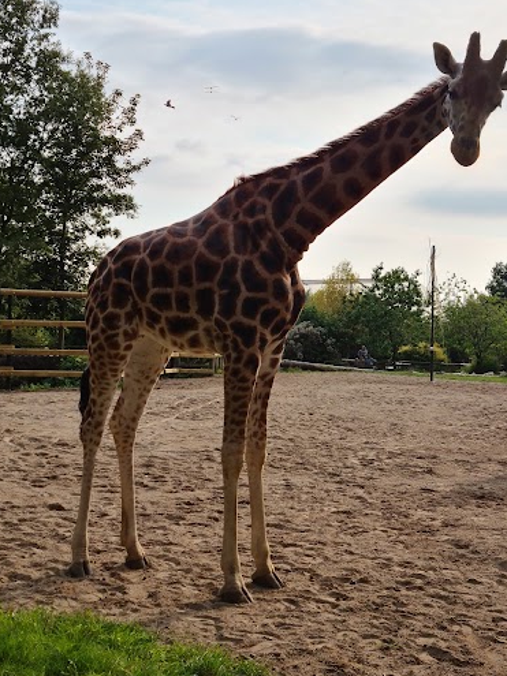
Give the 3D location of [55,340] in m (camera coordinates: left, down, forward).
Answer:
(5.99, 0.09, 24.52)

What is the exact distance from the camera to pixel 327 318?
116 feet

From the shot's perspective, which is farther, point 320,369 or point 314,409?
point 320,369

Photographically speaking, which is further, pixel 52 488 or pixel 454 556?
pixel 52 488

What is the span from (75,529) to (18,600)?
0.74m

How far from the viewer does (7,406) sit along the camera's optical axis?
14.7 m

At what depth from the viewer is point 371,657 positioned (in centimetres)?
399

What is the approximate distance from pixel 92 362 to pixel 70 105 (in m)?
20.3

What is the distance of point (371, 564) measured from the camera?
18.3 feet

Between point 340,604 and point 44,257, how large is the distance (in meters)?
21.6

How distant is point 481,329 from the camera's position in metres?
34.4

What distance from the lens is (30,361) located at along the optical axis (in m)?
20.5

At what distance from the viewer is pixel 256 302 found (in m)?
4.93

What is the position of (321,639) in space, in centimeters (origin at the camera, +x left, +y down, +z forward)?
(-36, 160, 421)

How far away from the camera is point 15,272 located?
22.9 meters

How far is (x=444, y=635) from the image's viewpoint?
4.29 metres

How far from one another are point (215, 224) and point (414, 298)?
101 feet

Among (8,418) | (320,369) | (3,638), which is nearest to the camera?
(3,638)

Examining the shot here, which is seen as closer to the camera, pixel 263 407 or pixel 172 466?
pixel 263 407

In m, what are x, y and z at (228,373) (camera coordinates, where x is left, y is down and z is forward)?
(0.15, 0.22, 4.93)

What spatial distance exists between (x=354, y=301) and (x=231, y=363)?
104 feet

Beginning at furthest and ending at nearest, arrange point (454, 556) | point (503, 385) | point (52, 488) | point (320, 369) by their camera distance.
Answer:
point (320, 369), point (503, 385), point (52, 488), point (454, 556)

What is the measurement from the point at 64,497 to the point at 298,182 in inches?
154
